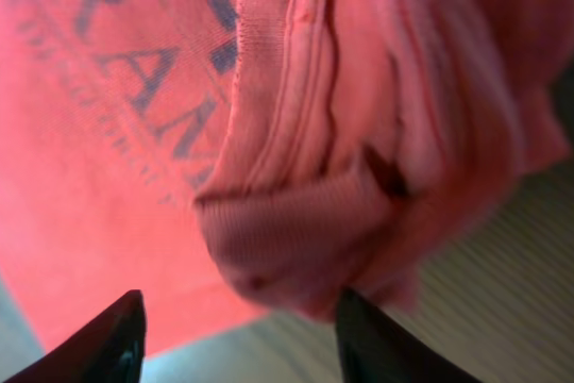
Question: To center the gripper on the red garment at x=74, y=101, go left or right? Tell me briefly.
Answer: Left!

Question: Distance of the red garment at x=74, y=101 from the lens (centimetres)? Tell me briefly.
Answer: It's about 16.1 centimetres away.

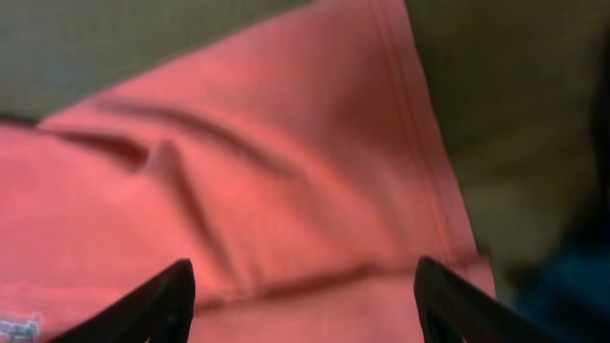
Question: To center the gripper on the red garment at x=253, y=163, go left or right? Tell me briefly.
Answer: Left!

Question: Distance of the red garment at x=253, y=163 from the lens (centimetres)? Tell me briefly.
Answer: It's about 20.6 centimetres away.

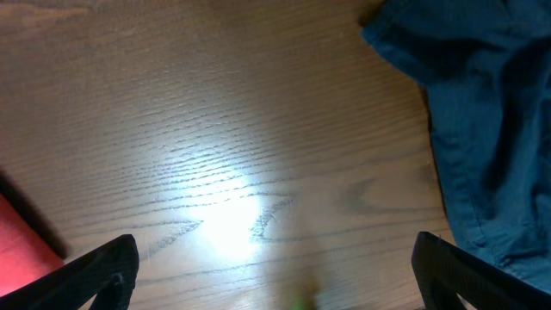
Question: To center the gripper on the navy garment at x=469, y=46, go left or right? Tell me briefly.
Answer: Right!

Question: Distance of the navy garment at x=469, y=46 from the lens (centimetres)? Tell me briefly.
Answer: It's about 21.5 centimetres away.

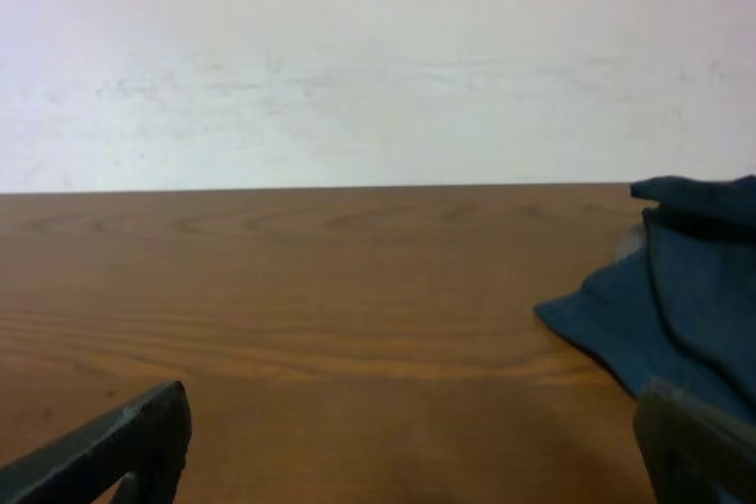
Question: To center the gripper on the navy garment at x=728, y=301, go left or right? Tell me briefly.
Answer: Right!

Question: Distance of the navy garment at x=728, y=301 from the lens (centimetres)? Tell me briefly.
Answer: It's about 33.0 centimetres away.

